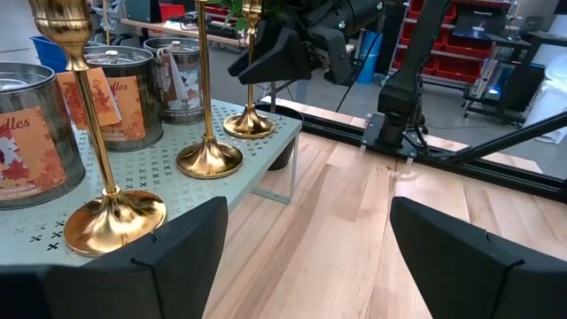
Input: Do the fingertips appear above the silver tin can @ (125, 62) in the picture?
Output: Nope
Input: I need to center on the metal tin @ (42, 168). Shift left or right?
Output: Left
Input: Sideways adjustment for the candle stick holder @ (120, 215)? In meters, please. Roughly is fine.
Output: Left: 0.13 meters
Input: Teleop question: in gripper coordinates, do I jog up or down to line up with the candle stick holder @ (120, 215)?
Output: Down
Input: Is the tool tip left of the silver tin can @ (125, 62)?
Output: Nope
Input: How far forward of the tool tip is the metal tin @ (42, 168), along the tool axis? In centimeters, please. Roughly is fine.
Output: 10 centimeters
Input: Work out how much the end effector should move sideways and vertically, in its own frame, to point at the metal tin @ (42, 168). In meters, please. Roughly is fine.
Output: Left: 0.19 meters and down: 0.02 meters
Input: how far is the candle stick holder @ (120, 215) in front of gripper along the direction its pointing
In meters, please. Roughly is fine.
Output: 0.08 meters
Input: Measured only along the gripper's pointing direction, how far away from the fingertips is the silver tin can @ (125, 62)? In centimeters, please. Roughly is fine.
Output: 19 centimeters
